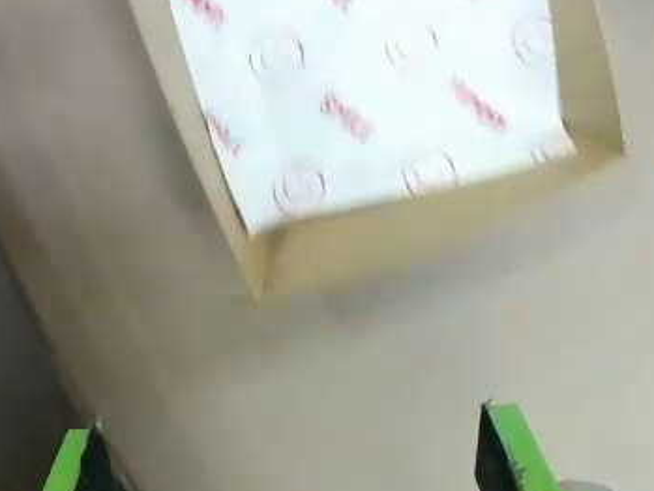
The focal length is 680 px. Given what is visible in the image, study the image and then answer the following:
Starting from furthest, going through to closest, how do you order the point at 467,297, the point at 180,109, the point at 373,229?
the point at 467,297
the point at 373,229
the point at 180,109

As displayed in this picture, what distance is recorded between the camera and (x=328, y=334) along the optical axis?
250 millimetres

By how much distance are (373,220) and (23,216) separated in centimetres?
12.1

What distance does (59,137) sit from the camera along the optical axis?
0.702ft

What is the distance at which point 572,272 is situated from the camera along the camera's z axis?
258 mm

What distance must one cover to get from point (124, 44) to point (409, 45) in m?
0.094

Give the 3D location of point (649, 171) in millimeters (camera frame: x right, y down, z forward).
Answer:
(129, -29, 250)

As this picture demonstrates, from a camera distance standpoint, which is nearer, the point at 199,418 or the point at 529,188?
the point at 529,188

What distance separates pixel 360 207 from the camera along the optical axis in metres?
0.234

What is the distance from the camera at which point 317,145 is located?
22.6 centimetres

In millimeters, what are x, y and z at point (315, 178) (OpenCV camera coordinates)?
(-4, -23, 229)

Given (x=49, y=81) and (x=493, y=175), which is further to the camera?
(x=493, y=175)

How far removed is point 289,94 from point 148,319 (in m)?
0.094

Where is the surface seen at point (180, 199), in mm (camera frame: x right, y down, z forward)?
(-50, -15, 227)

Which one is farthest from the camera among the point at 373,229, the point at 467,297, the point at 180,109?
the point at 467,297

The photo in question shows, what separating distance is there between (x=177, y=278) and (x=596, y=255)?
0.162 m

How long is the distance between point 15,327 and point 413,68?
0.167m

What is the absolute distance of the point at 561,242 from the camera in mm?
253

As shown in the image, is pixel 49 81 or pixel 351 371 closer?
pixel 49 81

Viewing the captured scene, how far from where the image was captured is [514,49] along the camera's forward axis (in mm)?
222

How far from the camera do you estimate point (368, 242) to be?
21.9cm

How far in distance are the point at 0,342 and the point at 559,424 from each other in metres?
0.231

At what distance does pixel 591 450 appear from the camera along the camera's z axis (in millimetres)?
288
